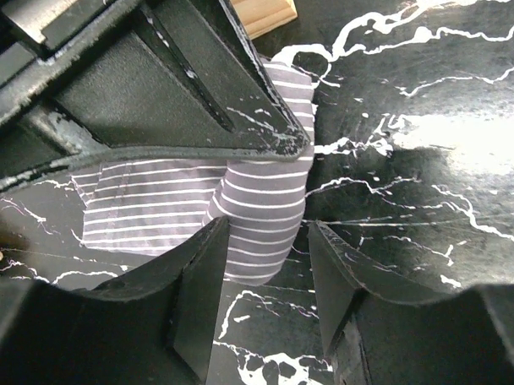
fingertips to the striped cloth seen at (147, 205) under 180 millimeters?
yes

